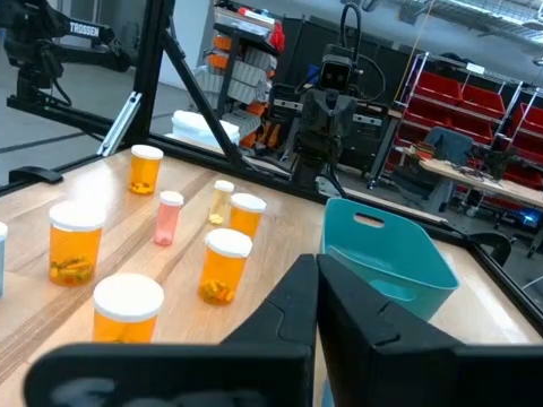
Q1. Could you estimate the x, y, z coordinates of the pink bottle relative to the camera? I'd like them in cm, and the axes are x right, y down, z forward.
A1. (-12.3, -0.8, 42.1)

